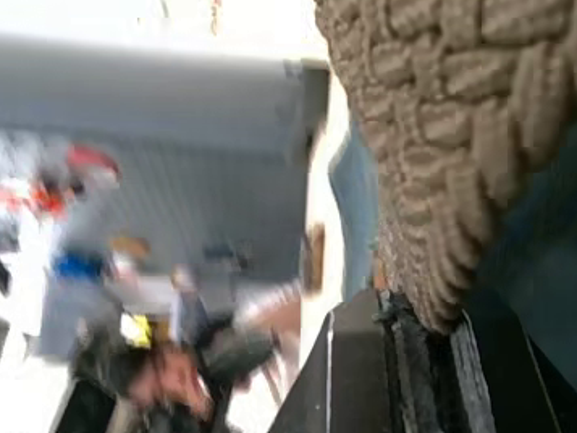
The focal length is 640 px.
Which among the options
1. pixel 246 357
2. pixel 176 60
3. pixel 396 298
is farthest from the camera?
pixel 176 60

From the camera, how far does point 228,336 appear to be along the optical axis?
0.360 m

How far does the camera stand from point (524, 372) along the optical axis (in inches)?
2.50

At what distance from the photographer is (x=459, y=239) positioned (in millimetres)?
66

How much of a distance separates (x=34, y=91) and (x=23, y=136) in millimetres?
110

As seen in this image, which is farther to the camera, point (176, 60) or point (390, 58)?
point (176, 60)

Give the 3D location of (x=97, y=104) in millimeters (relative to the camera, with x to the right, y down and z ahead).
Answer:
(-277, -164, 984)

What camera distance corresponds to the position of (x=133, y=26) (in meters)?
0.807

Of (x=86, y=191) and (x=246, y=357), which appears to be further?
(x=86, y=191)

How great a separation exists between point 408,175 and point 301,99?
30.41 inches

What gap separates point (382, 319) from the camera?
7.4 cm

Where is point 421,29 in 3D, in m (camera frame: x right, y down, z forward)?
(0.014, -0.020, 0.066)

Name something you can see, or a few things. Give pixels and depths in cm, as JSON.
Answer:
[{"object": "belt", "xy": [509, 8], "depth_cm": 5.9}]

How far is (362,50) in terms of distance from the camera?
75 millimetres

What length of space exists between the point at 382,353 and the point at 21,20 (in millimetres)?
942

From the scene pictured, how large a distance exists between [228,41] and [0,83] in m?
0.380

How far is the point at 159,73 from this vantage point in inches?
35.90

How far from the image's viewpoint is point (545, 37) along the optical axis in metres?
0.057
